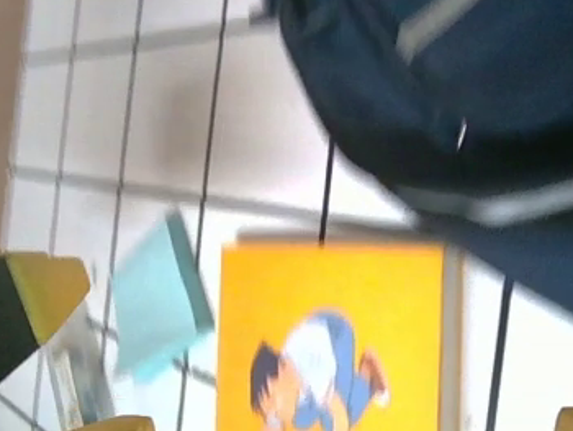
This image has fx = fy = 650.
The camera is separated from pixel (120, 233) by 45.2 cm.
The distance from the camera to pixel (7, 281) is 23.7 cm.
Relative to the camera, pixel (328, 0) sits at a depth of 26.6 cm.
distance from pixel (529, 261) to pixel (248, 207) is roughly 19.3 cm
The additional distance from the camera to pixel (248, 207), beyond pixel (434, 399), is 11.0 cm.
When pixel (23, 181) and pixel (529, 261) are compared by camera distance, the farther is pixel (23, 181).
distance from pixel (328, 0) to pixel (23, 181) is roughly 40.6 cm
